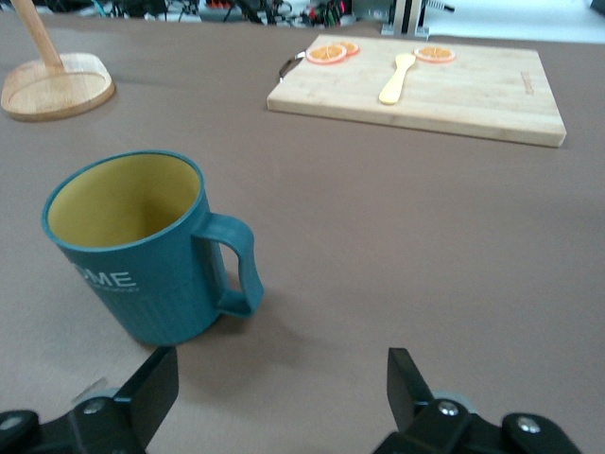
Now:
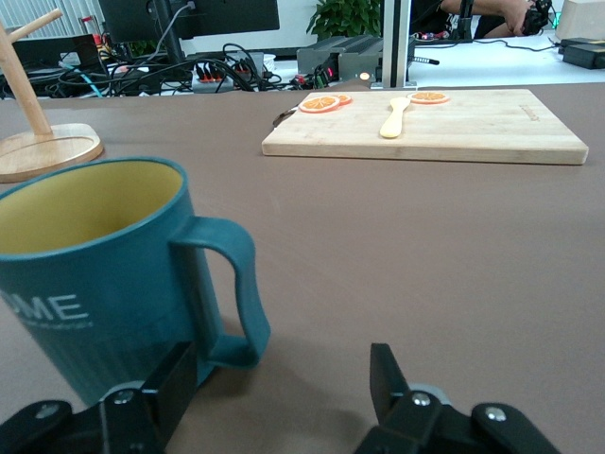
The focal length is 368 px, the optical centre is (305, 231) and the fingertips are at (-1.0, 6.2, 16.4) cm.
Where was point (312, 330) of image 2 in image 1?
[297, 288]
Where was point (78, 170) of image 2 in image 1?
[116, 159]
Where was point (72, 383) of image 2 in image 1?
[123, 324]
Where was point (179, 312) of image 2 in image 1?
[197, 279]
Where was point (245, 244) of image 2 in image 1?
[246, 238]
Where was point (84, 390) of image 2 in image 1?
[131, 328]
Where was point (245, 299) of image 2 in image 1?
[245, 275]
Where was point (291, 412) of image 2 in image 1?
[278, 349]
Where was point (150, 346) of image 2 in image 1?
[178, 301]
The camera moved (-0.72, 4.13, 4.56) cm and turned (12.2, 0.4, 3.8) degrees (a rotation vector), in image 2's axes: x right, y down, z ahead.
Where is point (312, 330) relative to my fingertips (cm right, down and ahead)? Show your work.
In image 1: (297, 288)
Lens distortion: small
Corrected for the turn = (297, 288) rotated by (-12.2, -0.4, -3.8) degrees = (301, 373)
Disparity in y = 373 - 330 = 43 px
Pixels from centre = 373 - 231 = 142 px
Depth = (focal length * move down - pixels from centre * move ahead) / disparity = (368 * 4.13 - 142 * 4.56) / 43 = (1519.84 - 647.52) / 43 = 872.32 / 43 = 20.3 cm
Right of the camera = (x - centre x) * depth / focal length = (312 - 305) * 20.3 / 368 = 0.4 cm
Down from the camera = (y - centre y) * depth / focal length = (330 - 231) * 20.3 / 368 = 5.5 cm
From the fingertips = (right, down, depth) - fingertips = (0.4, 5.5, 20.3) - (-1.0, 6.2, 16.4) = (1.4, -0.7, 3.9) cm
Would closing now pinch that exact spot? no
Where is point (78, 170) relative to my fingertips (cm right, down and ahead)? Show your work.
In image 1: (116, 159)
Lens distortion: small
Corrected for the turn = (116, 159) rotated by (-12.2, -0.4, -3.8) degrees = (114, 251)
Disparity in y = 251 - 170 = 81 px
Pixels from centre = 251 - 231 = 20 px
Depth = (focal length * move down - pixels from centre * move ahead) / disparity = (368 * 4.13 - 20 * 4.56) / 81 = (1519.84 - 91.2) / 81 = 1428.64 / 81 = 17.6 cm
Right of the camera = (x - centre x) * depth / focal length = (78 - 305) * 17.6 / 368 = -10.9 cm
Down from the camera = (y - centre y) * depth / focal length = (170 - 231) * 17.6 / 368 = -2.9 cm
From the fingertips = (right, down, depth) - fingertips = (-10.9, -2.9, 17.6) - (-1.0, 6.2, 16.4) = (-9.9, -9.1, 1.2) cm
Would closing now pinch that exact spot? no
